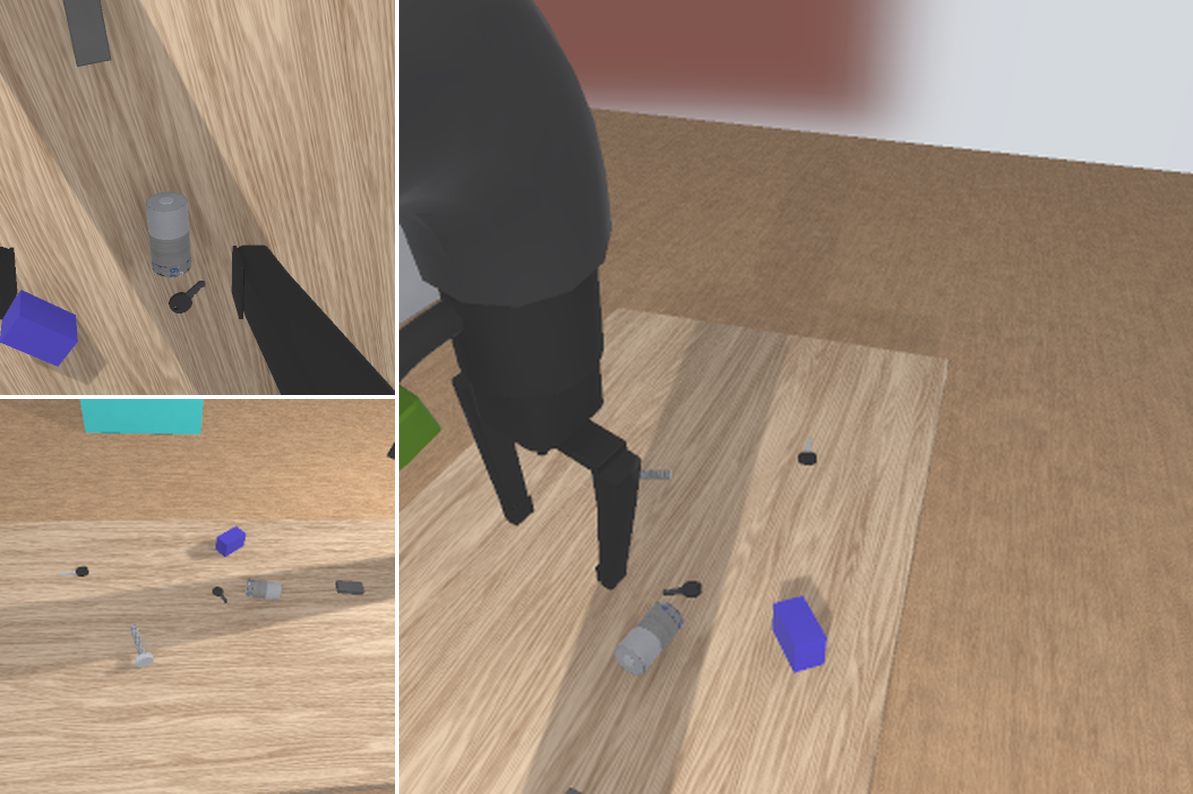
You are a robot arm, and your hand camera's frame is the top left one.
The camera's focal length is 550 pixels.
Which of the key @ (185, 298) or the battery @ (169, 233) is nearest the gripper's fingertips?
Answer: battery
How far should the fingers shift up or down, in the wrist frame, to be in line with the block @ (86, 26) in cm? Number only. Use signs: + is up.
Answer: +7.4
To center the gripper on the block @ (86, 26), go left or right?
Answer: left
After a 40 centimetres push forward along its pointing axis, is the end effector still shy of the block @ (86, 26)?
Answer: No
